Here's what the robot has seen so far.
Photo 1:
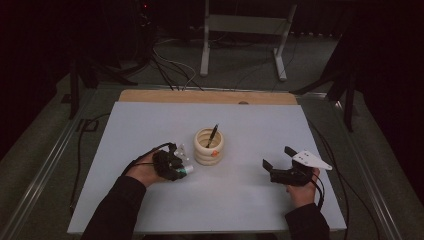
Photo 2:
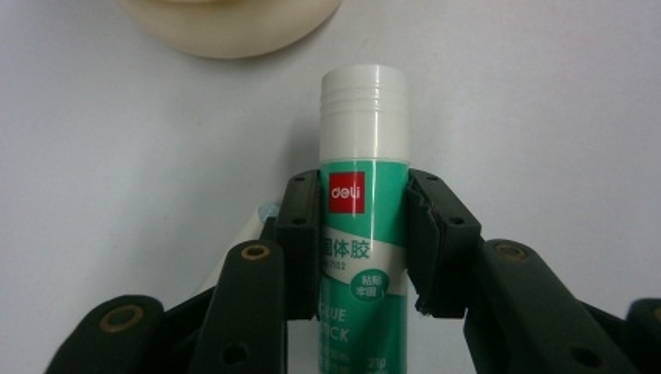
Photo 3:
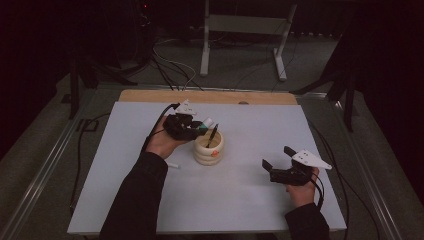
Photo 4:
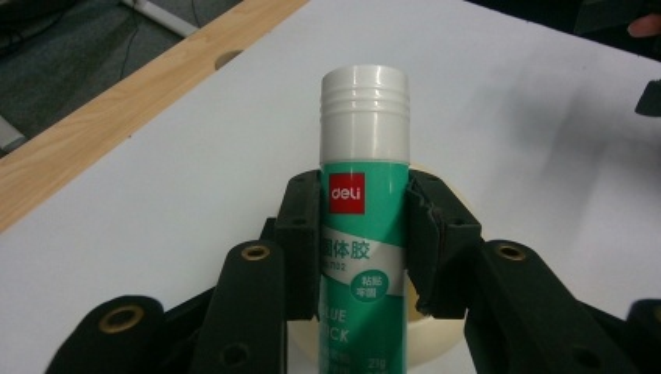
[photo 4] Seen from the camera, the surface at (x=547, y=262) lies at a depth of 24.9cm.
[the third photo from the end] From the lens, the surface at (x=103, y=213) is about 13.5cm away.
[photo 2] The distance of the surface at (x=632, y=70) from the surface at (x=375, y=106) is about 12.4cm.
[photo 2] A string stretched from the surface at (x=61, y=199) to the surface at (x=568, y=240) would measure 20.0cm.
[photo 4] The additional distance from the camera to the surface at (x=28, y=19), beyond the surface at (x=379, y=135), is 140.1cm.
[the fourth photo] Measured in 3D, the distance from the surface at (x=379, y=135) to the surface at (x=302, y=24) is 38.1cm.
